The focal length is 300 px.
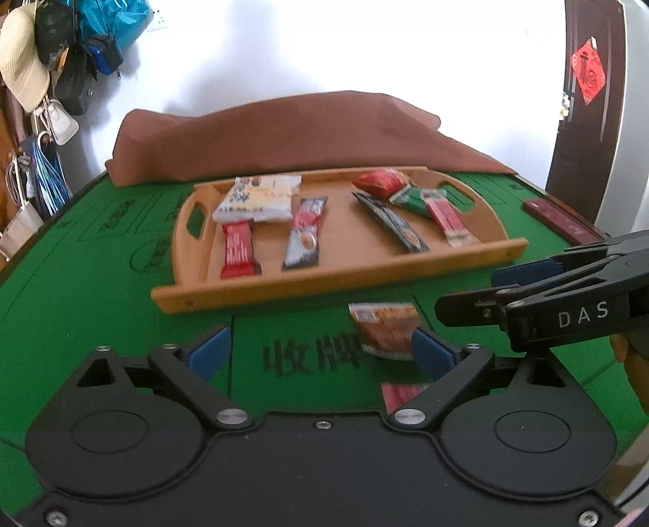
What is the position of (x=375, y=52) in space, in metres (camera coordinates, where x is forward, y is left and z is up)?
(0.833, -0.175, 0.680)

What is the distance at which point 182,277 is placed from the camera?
0.768 feet

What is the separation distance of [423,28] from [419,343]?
110.2 cm

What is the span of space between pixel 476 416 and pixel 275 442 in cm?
4.4

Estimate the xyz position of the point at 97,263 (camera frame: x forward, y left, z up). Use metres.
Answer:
(0.299, 0.276, -0.008)

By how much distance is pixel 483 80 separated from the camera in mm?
909

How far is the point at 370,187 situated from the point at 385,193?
0.072 feet

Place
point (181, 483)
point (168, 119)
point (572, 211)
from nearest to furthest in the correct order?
point (181, 483) → point (572, 211) → point (168, 119)

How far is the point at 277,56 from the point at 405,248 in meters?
0.842

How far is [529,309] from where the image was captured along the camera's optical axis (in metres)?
0.088

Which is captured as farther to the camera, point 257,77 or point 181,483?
point 257,77

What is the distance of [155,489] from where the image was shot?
0.115ft

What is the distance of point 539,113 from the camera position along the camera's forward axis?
3.260 feet

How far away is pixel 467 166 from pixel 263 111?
41.4 centimetres

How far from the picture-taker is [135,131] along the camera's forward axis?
449 mm

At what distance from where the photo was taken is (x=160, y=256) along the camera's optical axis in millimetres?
311

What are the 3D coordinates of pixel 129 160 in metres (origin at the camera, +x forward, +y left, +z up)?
(0.473, 0.369, 0.184)

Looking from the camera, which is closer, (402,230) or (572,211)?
(402,230)

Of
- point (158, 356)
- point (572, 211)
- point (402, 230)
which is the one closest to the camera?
point (158, 356)

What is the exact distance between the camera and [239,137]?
1.658ft

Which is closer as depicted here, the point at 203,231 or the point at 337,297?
the point at 337,297

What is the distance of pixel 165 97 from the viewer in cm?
81.1

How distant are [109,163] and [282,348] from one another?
68.2 cm
